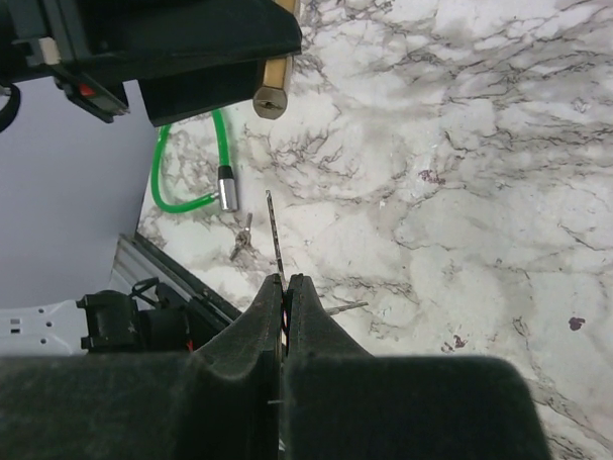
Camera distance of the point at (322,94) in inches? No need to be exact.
17 inches

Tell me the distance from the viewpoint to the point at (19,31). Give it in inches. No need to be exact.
5 inches

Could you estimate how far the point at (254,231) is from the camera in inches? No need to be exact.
19 inches

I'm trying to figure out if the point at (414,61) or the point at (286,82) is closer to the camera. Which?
the point at (286,82)

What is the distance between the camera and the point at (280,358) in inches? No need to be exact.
3 inches

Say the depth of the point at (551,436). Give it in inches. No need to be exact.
10 inches

